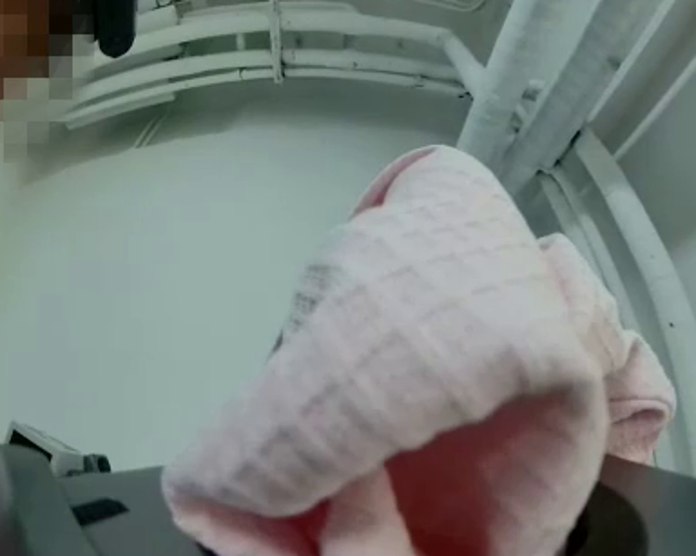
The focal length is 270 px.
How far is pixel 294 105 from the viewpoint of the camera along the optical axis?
109.2 cm

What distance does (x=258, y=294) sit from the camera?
75.9cm

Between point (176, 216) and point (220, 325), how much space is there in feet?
1.428

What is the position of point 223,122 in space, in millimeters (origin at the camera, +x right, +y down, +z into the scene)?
(-540, -645, 1076)

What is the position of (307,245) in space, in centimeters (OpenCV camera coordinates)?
(-11.8, -9.4, 80.6)

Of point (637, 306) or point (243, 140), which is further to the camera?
point (243, 140)

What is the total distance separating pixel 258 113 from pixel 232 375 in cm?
101.6

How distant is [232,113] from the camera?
1.100m

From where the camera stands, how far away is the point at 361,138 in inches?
38.69

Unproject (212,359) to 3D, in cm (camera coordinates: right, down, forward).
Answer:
(-36.0, 20.7, 69.9)

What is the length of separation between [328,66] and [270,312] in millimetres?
1232

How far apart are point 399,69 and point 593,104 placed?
0.978 meters

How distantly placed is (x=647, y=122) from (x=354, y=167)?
999 mm

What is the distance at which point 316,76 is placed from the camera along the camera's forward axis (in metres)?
1.186

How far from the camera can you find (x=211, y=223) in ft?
2.839

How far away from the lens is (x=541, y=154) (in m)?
0.702

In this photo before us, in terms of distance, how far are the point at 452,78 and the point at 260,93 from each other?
91.8cm

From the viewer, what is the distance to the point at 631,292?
2.170 ft

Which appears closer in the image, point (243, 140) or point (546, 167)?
point (546, 167)

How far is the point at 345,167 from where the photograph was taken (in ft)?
3.021

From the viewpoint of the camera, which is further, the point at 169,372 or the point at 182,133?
the point at 182,133
